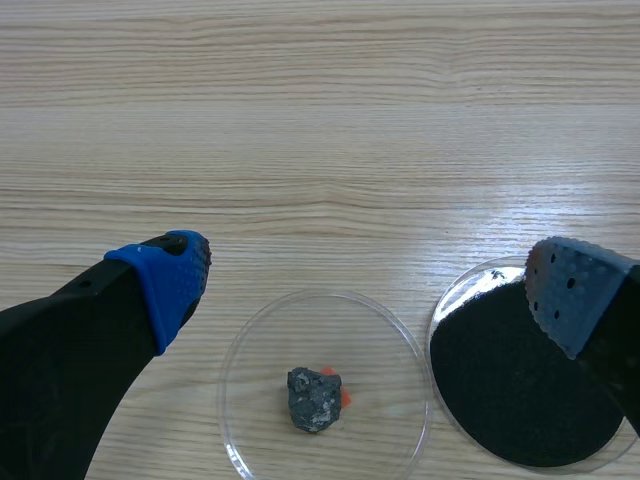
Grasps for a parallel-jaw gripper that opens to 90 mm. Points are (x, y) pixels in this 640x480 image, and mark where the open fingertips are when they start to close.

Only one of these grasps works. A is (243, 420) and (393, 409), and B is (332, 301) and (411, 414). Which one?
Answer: A

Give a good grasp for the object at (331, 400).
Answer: [[297, 457], [331, 350]]

